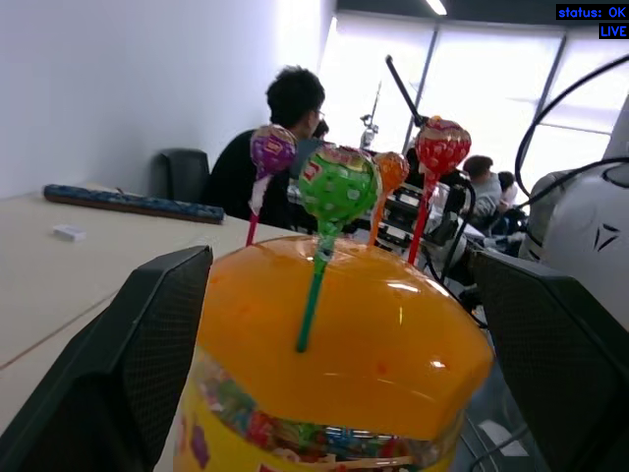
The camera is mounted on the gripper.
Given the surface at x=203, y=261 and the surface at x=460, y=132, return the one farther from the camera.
surface at x=460, y=132

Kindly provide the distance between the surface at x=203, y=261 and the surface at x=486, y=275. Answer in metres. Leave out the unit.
0.072

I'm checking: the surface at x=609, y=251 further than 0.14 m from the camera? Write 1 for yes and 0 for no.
1

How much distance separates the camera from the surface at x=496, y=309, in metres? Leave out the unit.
0.091

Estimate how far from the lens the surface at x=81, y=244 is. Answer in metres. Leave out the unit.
0.639

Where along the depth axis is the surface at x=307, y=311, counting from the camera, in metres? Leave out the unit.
0.139

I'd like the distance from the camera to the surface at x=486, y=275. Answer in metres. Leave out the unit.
0.097

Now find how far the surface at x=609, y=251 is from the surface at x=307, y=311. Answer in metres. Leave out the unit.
0.251

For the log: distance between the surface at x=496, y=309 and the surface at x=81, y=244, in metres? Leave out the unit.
0.691

